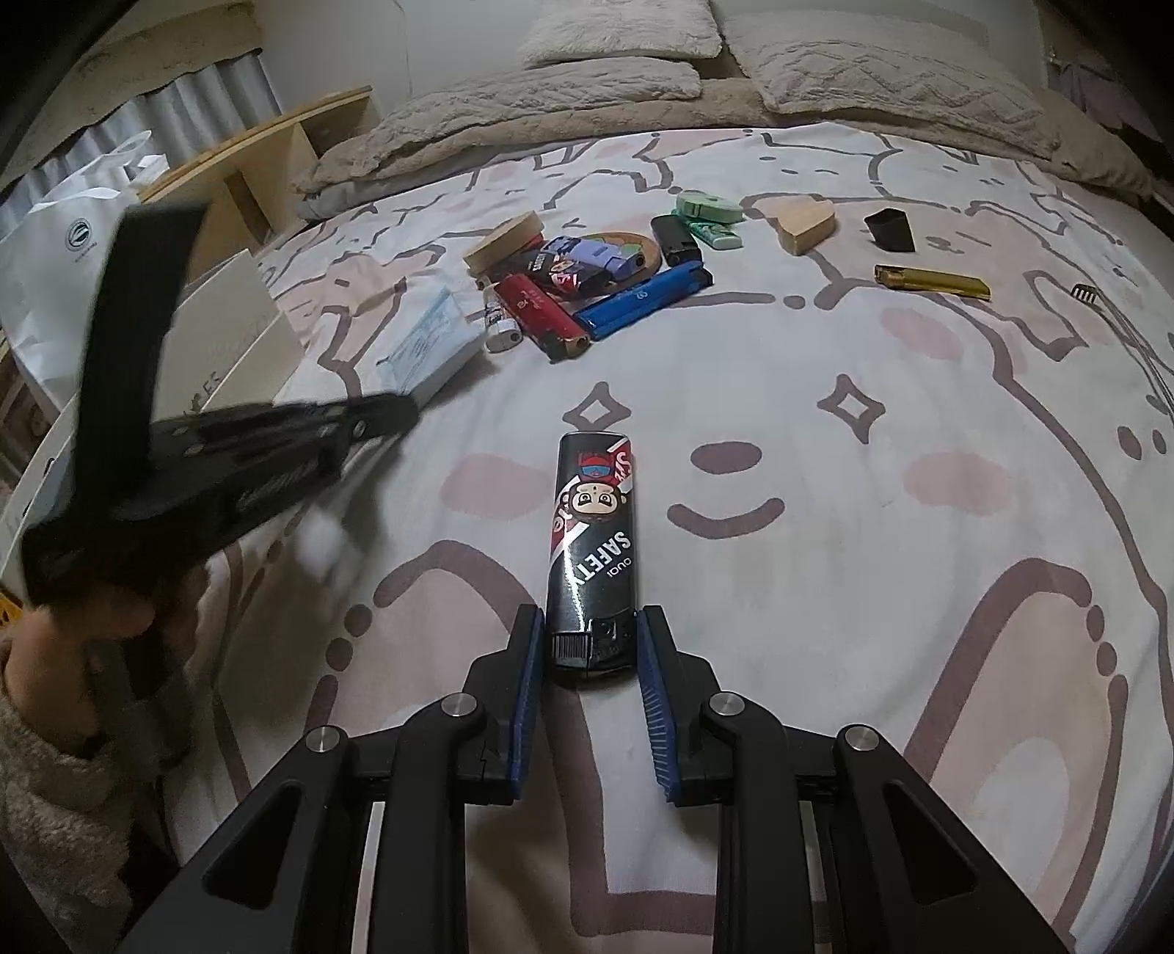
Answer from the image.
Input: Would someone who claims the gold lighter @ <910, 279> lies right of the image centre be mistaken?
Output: no
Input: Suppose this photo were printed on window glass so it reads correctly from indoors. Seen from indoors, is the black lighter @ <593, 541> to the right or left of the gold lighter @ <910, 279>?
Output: left
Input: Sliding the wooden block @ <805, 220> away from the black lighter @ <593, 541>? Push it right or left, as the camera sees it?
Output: right
